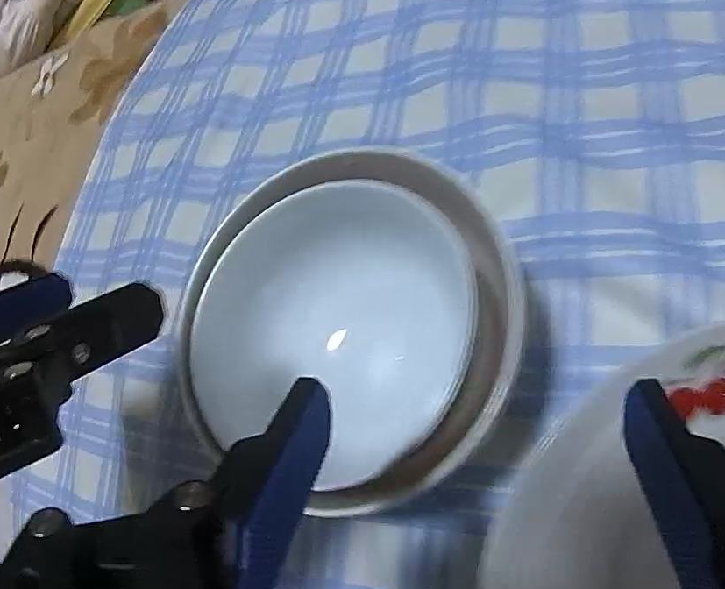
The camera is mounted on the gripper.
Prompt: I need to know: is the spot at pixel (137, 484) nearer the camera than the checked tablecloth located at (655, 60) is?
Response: no

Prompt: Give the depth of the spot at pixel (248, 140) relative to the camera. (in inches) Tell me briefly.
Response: The depth is 13.2 in.

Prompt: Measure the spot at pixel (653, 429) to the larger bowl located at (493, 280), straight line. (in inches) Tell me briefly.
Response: Roughly 3.4 in in a straight line.

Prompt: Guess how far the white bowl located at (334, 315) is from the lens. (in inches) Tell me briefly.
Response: Looks like 8.9 in.

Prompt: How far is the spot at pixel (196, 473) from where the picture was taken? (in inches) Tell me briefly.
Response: The depth is 10.0 in.

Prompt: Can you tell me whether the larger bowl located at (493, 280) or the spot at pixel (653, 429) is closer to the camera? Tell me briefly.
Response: It looks like the spot at pixel (653, 429) is nearer.

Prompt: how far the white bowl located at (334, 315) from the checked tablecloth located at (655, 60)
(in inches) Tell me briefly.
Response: It's about 8.1 in.

